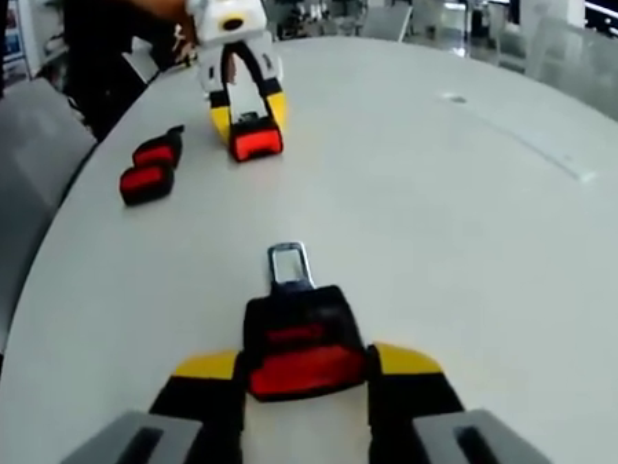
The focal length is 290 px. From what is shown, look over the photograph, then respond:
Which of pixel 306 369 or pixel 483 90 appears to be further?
pixel 483 90

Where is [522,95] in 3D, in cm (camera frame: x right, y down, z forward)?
(48.6, -29.8, 46.8)

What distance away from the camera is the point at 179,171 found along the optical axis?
28.5 cm

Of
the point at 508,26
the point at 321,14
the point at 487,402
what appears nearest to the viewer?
the point at 487,402

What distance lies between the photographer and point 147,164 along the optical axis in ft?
0.78

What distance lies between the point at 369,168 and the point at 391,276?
0.12 m

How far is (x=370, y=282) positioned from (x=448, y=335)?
5.3 cm

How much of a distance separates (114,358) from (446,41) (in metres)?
6.23

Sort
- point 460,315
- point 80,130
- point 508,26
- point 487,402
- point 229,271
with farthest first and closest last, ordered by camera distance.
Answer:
point 508,26 → point 80,130 → point 229,271 → point 460,315 → point 487,402

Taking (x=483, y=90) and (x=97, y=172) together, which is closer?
(x=97, y=172)

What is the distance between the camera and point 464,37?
160.56 inches

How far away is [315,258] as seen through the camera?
0.586 ft

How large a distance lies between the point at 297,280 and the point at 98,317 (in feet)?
0.45

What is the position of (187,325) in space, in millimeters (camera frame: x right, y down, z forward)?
(-67, 53, 147)

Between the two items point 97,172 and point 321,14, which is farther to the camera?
point 321,14

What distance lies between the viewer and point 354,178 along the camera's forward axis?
0.798ft

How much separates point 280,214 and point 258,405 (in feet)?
0.45

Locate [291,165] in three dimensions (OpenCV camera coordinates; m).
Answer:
(-0.017, -0.062, 0.268)

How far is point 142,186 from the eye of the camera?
9.01 inches

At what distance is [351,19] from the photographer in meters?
4.79

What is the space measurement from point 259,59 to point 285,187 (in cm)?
16.7

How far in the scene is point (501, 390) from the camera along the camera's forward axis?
0.10m

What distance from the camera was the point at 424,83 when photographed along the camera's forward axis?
0.49m
